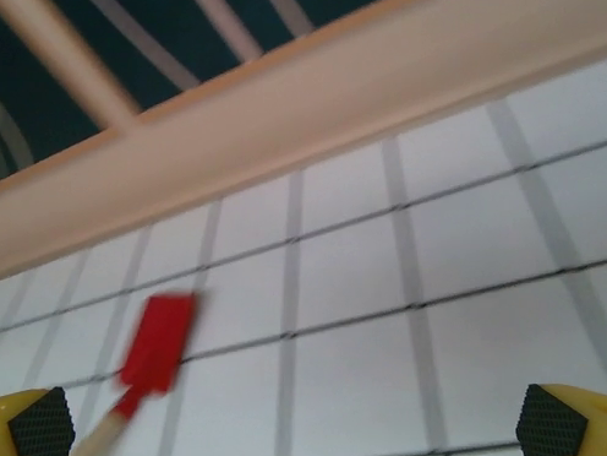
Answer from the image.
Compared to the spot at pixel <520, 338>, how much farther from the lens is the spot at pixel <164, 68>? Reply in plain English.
The depth of the spot at pixel <164, 68> exceeds that of the spot at pixel <520, 338> by 18.2 centimetres.
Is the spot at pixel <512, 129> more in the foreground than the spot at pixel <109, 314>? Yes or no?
yes
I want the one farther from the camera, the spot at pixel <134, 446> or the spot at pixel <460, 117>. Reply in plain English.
Comparing how far the spot at pixel <134, 446> and the spot at pixel <460, 117> are from the camera, the farther is the spot at pixel <460, 117>.
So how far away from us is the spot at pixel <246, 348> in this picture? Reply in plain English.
The distance from the camera to the spot at pixel <246, 348> is 38.5 centimetres.
